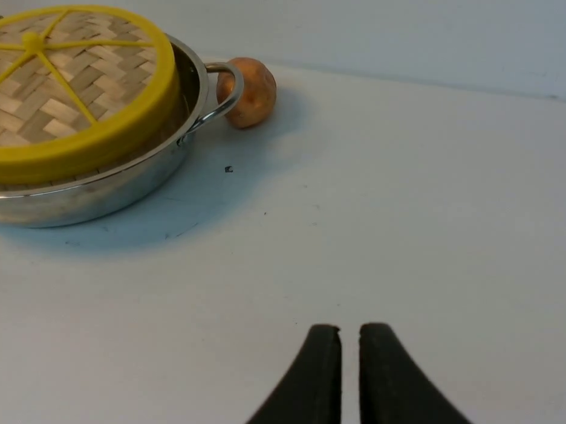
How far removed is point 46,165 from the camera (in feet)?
1.427

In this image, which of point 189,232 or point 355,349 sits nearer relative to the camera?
point 355,349

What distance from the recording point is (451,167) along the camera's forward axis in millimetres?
535

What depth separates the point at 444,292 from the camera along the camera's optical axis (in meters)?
0.432

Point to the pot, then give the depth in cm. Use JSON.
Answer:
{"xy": [86, 197], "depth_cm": 43.9}

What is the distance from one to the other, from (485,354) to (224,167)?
29.5 centimetres

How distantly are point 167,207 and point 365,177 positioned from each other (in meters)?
0.187

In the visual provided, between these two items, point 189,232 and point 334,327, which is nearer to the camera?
point 334,327

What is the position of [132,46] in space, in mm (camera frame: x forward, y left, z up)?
(502, 131, 145)

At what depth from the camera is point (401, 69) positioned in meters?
0.644

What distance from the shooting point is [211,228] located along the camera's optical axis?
1.596 feet

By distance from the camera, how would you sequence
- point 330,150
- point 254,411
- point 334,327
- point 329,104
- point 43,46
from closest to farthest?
point 334,327 < point 254,411 < point 43,46 < point 330,150 < point 329,104

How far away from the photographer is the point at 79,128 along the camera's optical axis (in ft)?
1.450

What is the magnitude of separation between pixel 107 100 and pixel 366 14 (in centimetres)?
30.5

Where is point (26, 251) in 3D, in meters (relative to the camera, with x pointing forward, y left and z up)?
(0.475, 0.210, -0.033)

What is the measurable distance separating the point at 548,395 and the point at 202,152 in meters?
0.374

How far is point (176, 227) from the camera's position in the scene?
489 mm

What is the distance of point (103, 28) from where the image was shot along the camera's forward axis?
51.4cm
